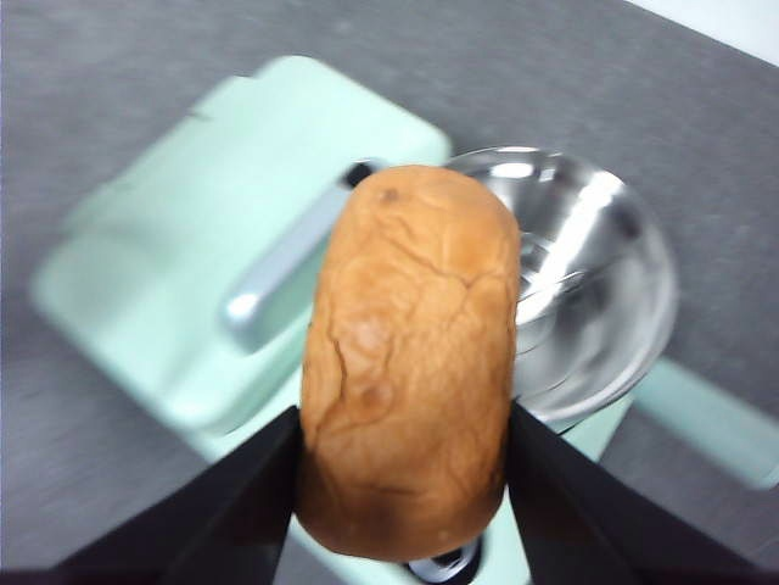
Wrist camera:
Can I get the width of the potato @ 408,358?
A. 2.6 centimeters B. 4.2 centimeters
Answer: B
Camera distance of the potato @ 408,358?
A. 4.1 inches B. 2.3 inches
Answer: A
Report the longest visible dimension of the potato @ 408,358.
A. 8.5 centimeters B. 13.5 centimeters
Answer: A
